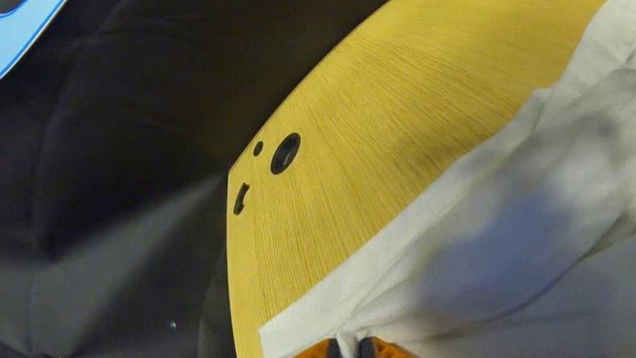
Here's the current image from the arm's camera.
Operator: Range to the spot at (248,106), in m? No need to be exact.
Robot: approximately 0.43 meters
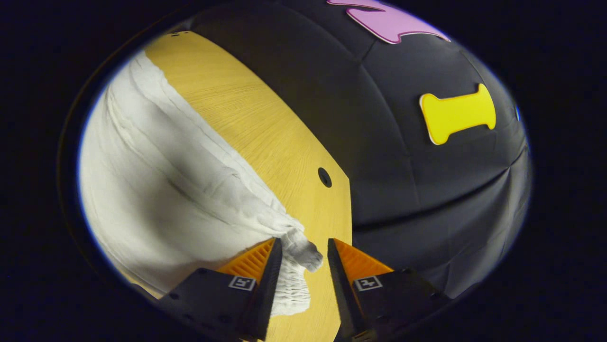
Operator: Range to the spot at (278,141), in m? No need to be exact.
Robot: approximately 0.28 meters
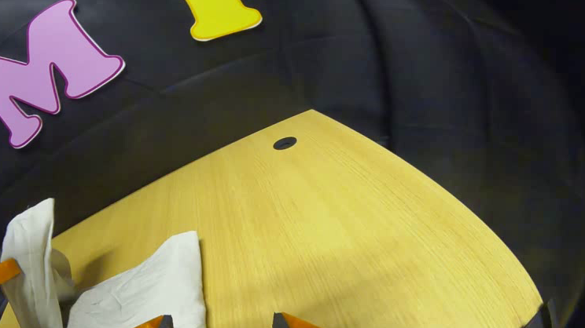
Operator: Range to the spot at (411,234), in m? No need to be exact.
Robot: approximately 0.28 meters
